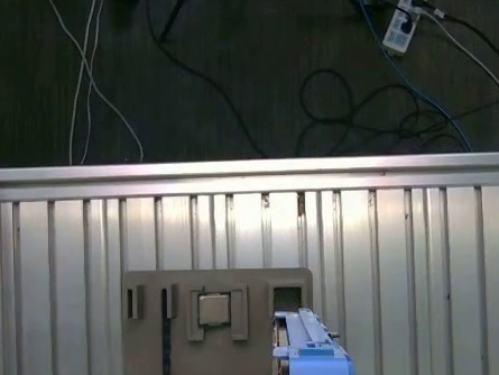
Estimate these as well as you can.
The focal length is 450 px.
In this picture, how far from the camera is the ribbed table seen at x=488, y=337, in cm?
Its depth is about 49.8 cm.
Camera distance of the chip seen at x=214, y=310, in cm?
47.7 cm.
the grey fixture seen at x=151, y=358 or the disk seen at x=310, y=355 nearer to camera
It's the disk.
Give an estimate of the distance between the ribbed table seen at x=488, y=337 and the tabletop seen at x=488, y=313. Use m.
Straight line: 0.026 m.
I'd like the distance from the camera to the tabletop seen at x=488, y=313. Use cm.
It's 49.9 cm away.
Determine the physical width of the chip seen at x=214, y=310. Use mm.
It's about 33 mm across.
